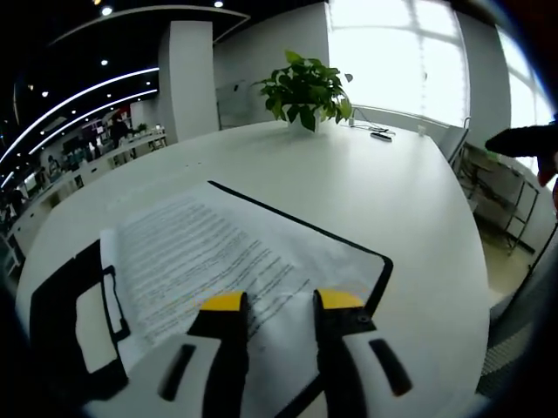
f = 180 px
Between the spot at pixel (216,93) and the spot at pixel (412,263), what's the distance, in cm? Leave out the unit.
404.8
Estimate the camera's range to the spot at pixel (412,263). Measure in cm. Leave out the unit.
14.2
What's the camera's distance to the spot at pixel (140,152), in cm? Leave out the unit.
338.8
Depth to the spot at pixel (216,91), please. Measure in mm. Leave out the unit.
3025
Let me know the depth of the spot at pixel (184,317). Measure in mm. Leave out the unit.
100
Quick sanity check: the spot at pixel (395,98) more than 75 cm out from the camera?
yes
